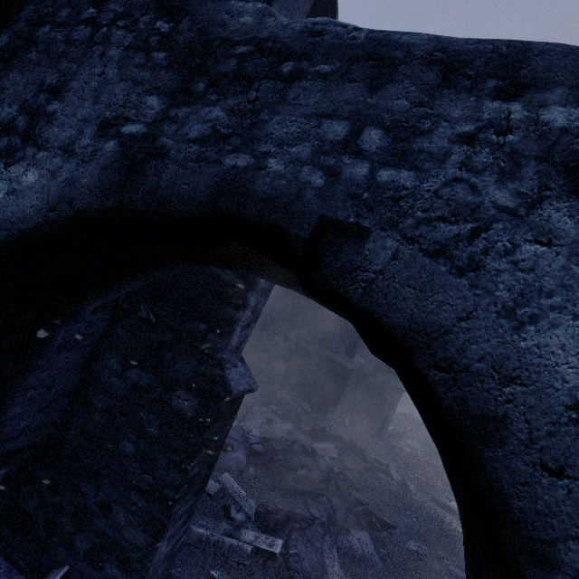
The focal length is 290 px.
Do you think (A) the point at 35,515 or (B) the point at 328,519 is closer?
(A) the point at 35,515

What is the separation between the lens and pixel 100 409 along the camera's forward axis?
2.56m

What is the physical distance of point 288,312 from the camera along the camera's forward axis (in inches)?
360

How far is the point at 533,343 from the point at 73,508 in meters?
3.42

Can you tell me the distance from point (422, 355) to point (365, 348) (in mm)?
11938

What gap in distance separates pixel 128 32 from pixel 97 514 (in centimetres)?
337

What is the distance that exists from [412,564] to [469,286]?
5.38 metres

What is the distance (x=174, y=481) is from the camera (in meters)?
2.33

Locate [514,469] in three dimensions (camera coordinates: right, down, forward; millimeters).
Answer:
(511, 410, 658)

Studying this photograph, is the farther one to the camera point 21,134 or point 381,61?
point 21,134

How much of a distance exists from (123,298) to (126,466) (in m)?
1.45

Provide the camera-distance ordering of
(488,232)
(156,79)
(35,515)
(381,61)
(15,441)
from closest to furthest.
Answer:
(488,232) → (381,61) → (156,79) → (15,441) → (35,515)

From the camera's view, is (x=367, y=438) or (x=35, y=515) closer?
(x=35, y=515)

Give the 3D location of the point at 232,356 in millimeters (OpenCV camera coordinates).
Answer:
(-546, 640, 2750)

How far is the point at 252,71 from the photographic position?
1163mm

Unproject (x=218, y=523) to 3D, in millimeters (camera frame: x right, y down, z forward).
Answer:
(-843, 2775, 3436)

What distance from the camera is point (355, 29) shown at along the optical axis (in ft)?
3.56

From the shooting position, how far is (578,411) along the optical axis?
64 cm

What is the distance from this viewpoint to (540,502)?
62 cm

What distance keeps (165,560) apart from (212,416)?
1328 millimetres

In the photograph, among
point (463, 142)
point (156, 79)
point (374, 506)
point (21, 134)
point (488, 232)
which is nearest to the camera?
point (488, 232)

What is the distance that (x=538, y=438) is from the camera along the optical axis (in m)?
0.64

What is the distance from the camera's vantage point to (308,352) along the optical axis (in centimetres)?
1062
